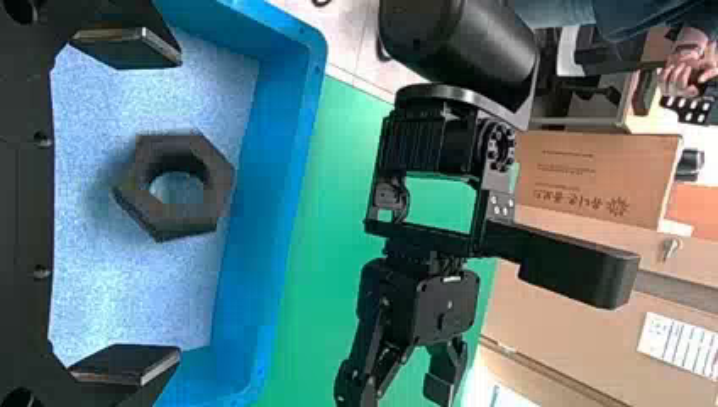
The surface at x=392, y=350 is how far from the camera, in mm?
About 275 millimeters from the camera.
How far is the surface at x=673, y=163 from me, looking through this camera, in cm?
Close to 186.7 centimeters.
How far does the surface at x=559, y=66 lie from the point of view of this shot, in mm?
2022 millimeters.
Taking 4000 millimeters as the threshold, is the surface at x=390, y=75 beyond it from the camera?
Nope.
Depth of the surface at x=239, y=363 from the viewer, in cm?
Its depth is about 38.1 centimeters.
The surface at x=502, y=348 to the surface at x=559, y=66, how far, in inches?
~66.4 inches
